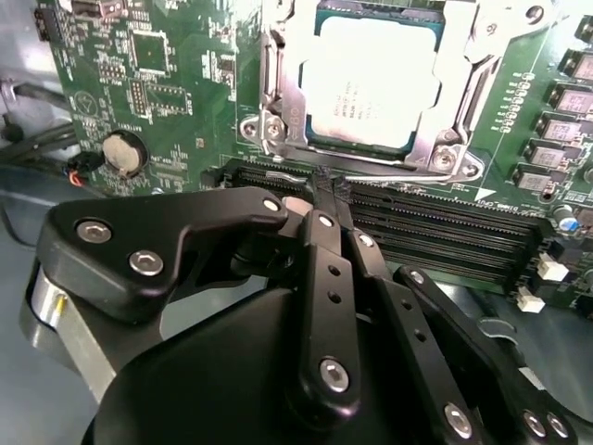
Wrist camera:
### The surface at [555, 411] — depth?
8.4 centimetres, roughly.

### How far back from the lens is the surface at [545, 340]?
Depth: 16.2 centimetres.

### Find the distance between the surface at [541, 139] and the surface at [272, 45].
Somewhere around 10.4 centimetres.

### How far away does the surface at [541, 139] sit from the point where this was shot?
That's 13.3 centimetres.

